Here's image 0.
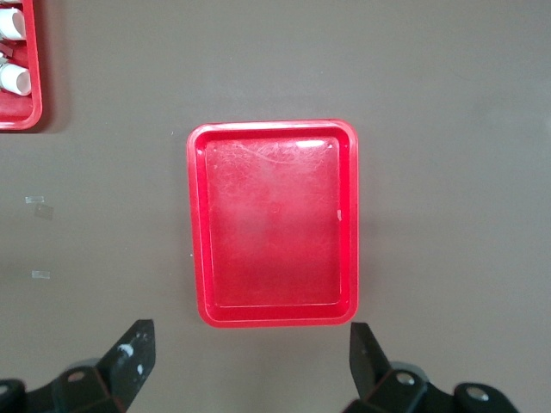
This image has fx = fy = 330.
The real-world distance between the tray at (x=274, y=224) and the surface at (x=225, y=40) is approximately 31 cm.
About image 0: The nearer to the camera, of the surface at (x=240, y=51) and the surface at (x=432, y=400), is the surface at (x=432, y=400).
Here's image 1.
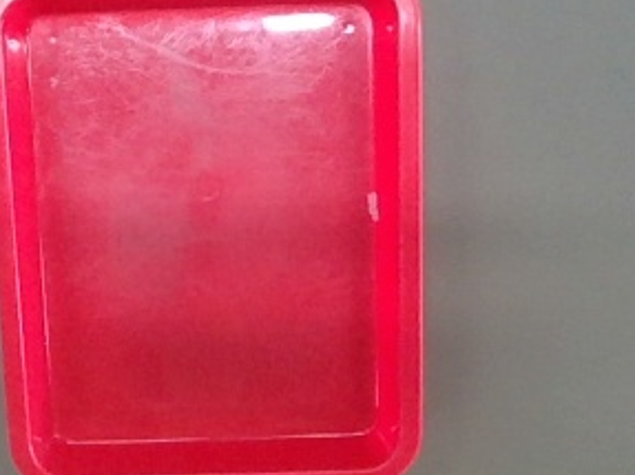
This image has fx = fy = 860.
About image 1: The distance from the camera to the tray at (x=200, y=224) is 56 cm.
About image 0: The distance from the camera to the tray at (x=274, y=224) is 56 cm.
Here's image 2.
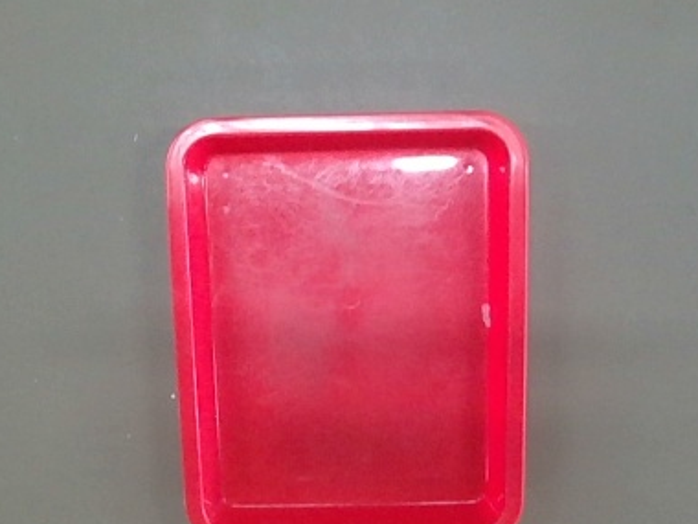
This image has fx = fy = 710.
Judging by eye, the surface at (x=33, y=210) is 56 cm from the camera.
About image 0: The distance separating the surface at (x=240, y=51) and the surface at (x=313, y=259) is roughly 36 cm.
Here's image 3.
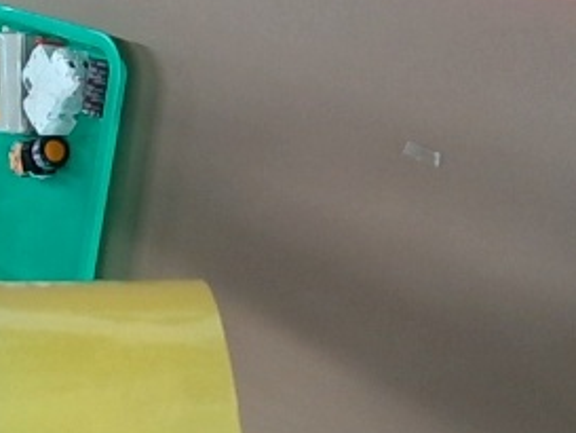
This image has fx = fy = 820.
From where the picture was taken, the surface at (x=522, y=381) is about 54 cm away.
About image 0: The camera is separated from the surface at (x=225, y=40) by 52 cm.
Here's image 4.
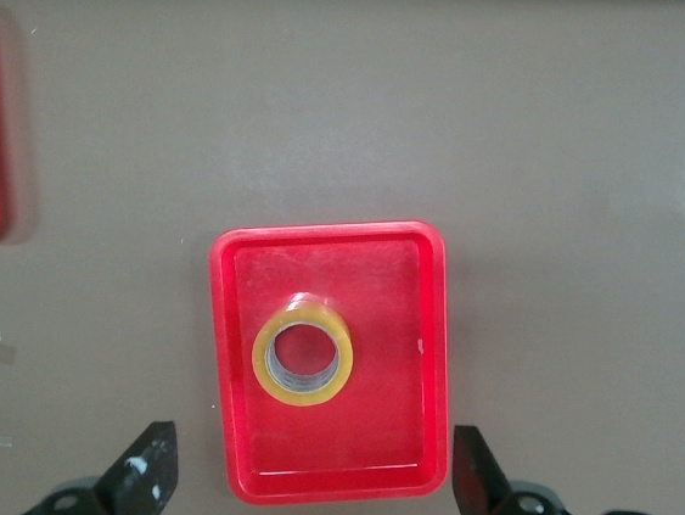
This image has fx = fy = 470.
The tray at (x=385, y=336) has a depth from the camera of 57 cm.
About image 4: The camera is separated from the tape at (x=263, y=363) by 52 cm.
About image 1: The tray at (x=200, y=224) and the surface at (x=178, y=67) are 10 cm apart.
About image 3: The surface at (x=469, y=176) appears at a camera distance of 55 cm.
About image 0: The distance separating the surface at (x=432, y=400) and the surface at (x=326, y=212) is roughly 46 cm.
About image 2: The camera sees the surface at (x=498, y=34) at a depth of 55 cm.
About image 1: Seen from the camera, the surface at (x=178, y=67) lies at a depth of 53 cm.
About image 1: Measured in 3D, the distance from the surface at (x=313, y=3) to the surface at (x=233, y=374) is 25 cm.
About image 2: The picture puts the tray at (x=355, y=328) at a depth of 56 cm.
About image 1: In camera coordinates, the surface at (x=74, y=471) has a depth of 56 cm.
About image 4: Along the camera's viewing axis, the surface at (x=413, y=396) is 58 cm out.
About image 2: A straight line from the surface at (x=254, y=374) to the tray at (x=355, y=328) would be 9 cm long.
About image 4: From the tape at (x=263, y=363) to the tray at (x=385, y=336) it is 15 cm.
